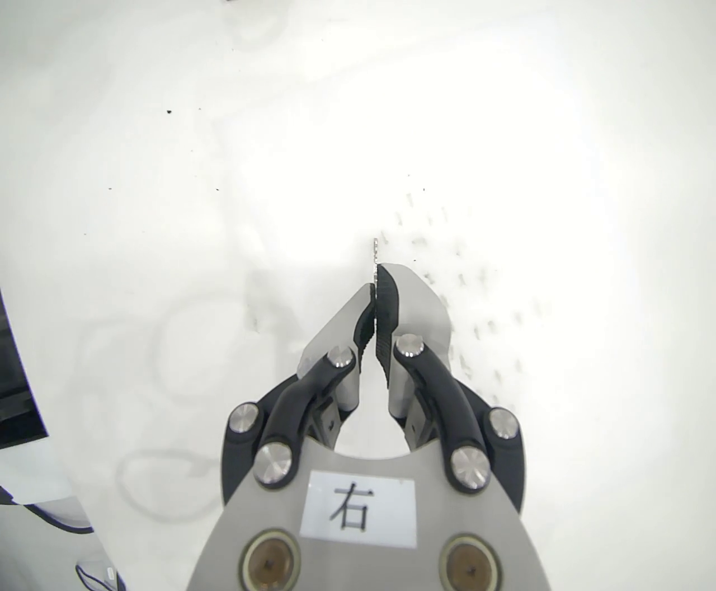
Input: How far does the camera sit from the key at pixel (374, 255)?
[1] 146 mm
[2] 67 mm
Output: [1] 146 mm
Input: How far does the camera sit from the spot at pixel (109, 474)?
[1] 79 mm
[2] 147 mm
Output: [2] 147 mm
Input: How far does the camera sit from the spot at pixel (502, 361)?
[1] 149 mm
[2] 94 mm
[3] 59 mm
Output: [1] 149 mm
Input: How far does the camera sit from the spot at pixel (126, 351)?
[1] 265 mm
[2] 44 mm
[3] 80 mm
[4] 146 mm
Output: [4] 146 mm
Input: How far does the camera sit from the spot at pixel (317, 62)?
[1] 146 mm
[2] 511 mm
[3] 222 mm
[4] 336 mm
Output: [1] 146 mm
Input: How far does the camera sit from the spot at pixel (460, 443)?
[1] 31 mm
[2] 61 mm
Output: [2] 61 mm
